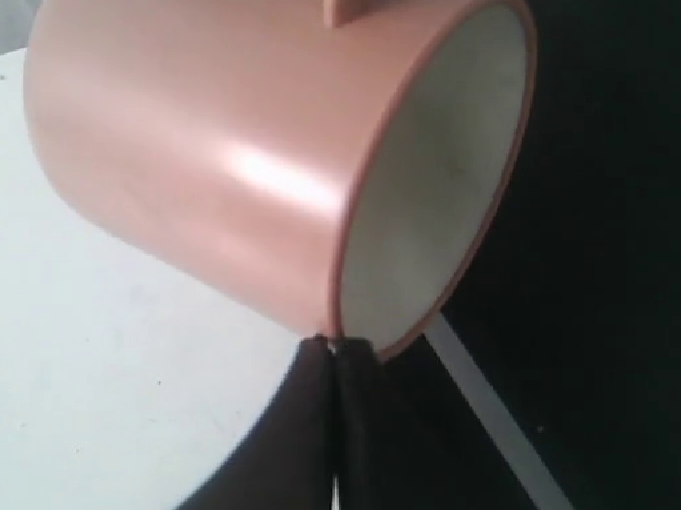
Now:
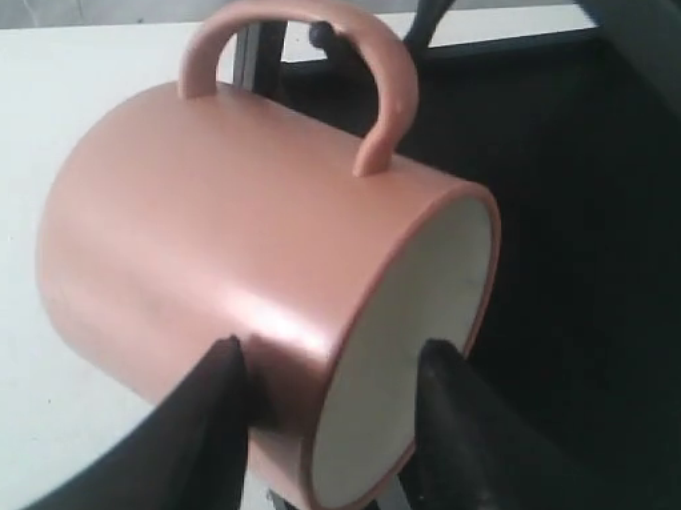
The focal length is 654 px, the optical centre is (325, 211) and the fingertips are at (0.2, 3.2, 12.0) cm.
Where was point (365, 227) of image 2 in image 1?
[357, 77]
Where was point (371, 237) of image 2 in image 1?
[364, 95]
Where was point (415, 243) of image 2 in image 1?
[424, 77]
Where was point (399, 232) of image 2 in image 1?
[400, 76]
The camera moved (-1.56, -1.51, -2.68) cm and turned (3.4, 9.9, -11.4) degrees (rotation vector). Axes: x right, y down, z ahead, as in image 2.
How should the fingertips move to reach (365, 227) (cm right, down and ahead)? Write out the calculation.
In image 1: (357, 77)
Lens distortion: small
Without the rotation = (357, 77) rotated by (-3.4, -9.9, 11.4) degrees = (266, 114)
Parallax in y = 114 − 227 = -113 px
Pixels from centre = 114 − 211 = -97 px
Depth = (focal length × move down − pixels from centre × move ahead) ÷ parallax = (654 × (-1.51) − (-97) × (-2.68)) ÷ (-113) = (-987.54 − 259.96) ÷ (-113) = -1247.5 ÷ (-113) = 11.0 cm
Right of the camera = (x − centre x) × depth ÷ focal length = (365 − 325) × 11.0 ÷ 654 = 0.7 cm
Down from the camera = (y − centre y) × depth ÷ focal length = (227 − 211) × 11.0 ÷ 654 = 0.3 cm
From the fingertips = (right, down, depth) − fingertips = (0.7, 0.3, 11.0) − (0.2, 3.2, 12.0) = (0.5, -2.9, -1.0) cm
Would closing now pinch that exact spot? no
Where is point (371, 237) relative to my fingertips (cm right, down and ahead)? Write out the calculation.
In image 1: (364, 95)
Lens distortion: small
Without the rotation = (364, 95) rotated by (-3.4, -9.9, 11.4) degrees = (270, 133)
Parallax in y = 133 − 237 = -104 px
Pixels from centre = 133 − 211 = -78 px
Depth = (focal length × move down − pixels from centre × move ahead) ÷ parallax = (654 × (-1.51) − (-78) × (-2.68)) ÷ (-104) = (-987.54 − 209.04) ÷ (-104) = -1196.58 ÷ (-104) = 11.5 cm
Right of the camera = (x − centre x) × depth ÷ focal length = (371 − 325) × 11.5 ÷ 654 = 0.8 cm
Down from the camera = (y − centre y) × depth ÷ focal length = (237 − 211) × 11.5 ÷ 654 = 0.5 cm
From the fingertips = (right, down, depth) − fingertips = (0.8, 0.5, 11.5) − (0.2, 3.2, 12.0) = (0.6, -2.7, -0.5) cm
Would closing now pinch that exact spot? no
